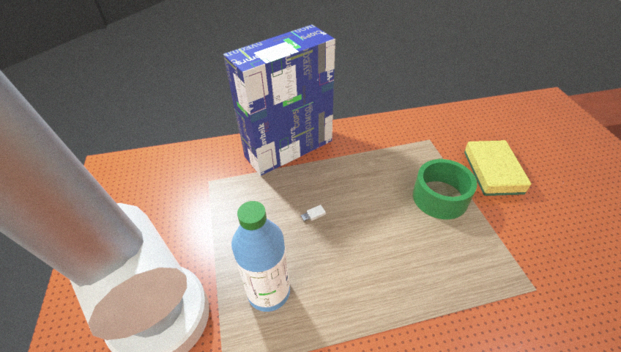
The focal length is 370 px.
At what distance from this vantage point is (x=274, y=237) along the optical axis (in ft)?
1.37

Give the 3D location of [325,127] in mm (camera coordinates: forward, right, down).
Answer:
(704, 29, -91)

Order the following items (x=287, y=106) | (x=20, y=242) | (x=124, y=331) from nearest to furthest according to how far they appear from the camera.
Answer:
(x=20, y=242) < (x=124, y=331) < (x=287, y=106)

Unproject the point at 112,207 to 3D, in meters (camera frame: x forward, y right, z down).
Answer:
(0.333, -0.178, 0.028)

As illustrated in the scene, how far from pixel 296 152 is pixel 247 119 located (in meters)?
0.13

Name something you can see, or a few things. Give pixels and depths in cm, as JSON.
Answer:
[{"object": "sponge", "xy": [496, 169], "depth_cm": 64.5}, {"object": "bottle", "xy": [261, 258], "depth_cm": 41.1}, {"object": "box", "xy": [283, 96], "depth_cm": 59.4}]

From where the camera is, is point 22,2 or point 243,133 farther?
point 22,2

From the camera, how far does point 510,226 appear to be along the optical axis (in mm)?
595

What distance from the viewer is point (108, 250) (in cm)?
33.1

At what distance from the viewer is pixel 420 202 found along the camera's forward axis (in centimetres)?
61.2

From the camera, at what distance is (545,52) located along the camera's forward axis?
7.285 ft

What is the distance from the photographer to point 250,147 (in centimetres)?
65.2

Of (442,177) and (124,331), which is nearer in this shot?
(124,331)

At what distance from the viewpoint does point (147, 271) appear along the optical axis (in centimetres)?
35.4

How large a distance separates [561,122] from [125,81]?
209.4cm

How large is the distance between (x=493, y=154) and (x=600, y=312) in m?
0.29

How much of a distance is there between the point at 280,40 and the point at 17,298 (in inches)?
49.86

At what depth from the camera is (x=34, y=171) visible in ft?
0.83
